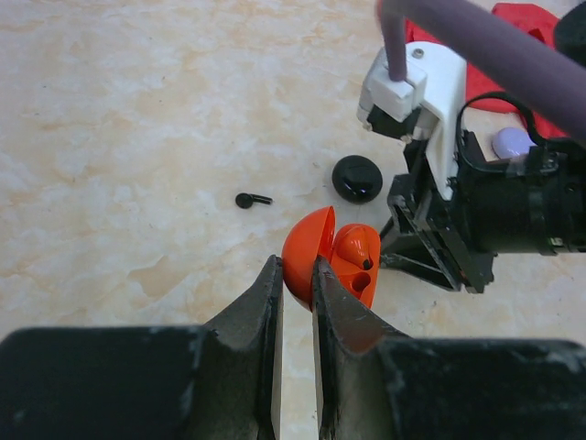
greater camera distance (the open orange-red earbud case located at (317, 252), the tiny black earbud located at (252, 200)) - The tiny black earbud
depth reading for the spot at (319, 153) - 36 centimeters
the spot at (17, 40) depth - 34 centimeters
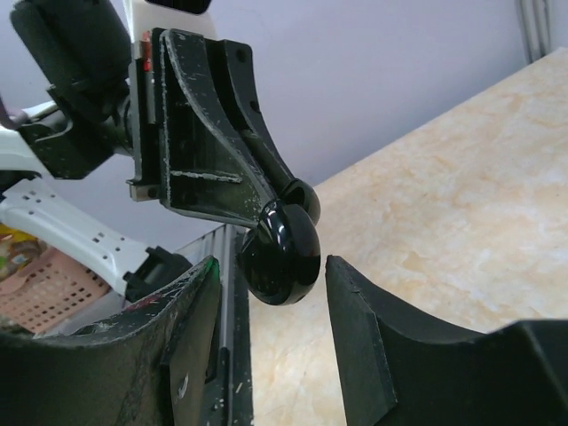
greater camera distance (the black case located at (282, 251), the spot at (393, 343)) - The black case located at (282, 251)
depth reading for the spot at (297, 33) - 64 centimeters
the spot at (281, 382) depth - 40 centimeters
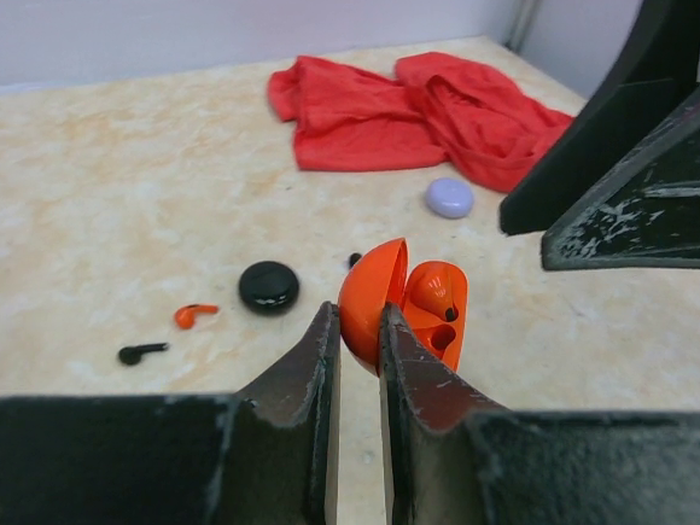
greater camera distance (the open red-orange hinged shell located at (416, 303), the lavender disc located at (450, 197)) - The lavender disc
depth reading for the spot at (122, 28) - 55 centimeters
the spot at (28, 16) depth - 50 centimeters
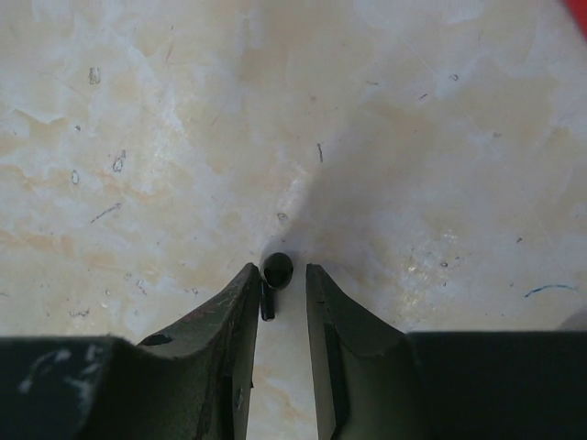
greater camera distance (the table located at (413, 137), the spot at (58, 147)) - The spot at (58, 147)
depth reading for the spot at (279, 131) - 15 centimeters
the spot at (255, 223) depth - 15 centimeters
